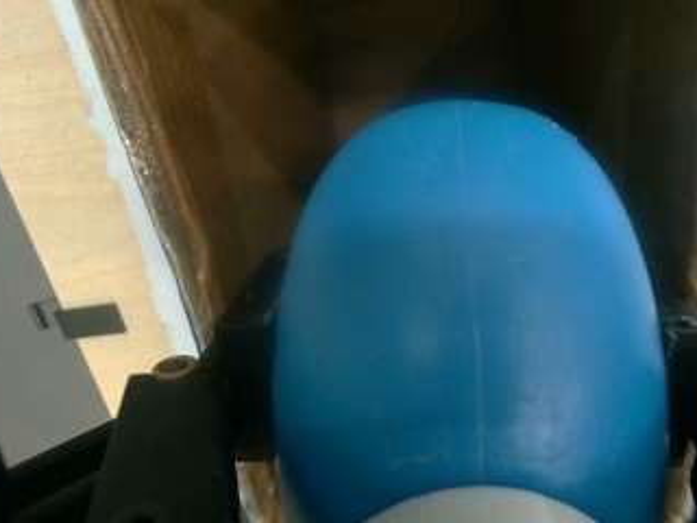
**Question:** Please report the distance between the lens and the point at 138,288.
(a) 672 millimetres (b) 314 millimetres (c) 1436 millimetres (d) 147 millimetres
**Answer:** (b) 314 millimetres

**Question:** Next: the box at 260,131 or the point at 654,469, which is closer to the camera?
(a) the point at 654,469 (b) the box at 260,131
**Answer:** (a) the point at 654,469

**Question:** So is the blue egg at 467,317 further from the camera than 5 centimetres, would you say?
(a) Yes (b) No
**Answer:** (a) Yes

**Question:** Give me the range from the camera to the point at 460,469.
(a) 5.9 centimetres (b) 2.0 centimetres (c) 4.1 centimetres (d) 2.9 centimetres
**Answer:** (a) 5.9 centimetres

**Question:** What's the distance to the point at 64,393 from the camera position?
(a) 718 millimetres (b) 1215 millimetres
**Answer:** (b) 1215 millimetres

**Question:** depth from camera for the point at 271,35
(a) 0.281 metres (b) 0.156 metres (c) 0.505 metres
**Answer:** (b) 0.156 metres

